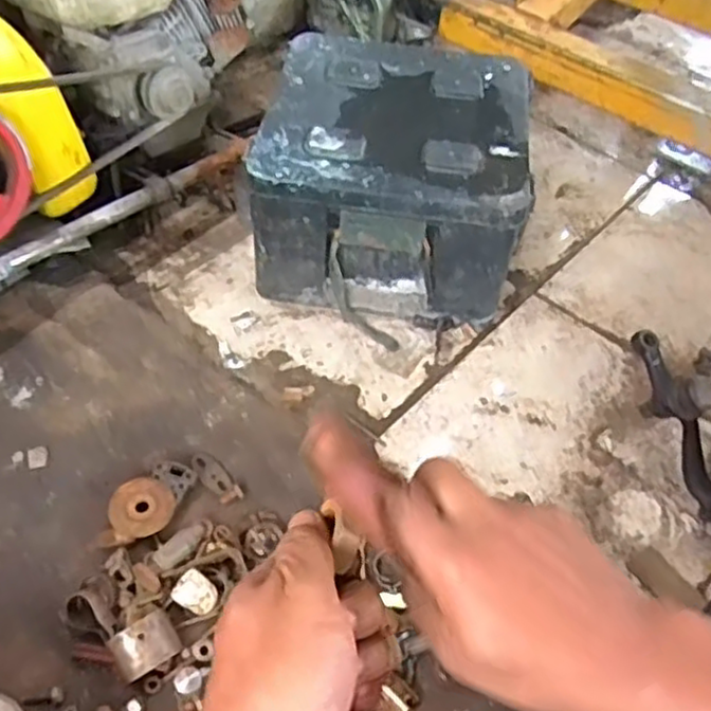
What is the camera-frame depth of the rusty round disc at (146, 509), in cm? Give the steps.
Edge pixels: (107, 509), (175, 509)
True size parallel to the image plane ≈ 7.8 cm
Size in pixels = 175 − 107 = 68 px
Focal length ≈ 740 px
Distance = focal length × true size / size in pixels = 740 × 7.8 / 68 = 84.9 cm
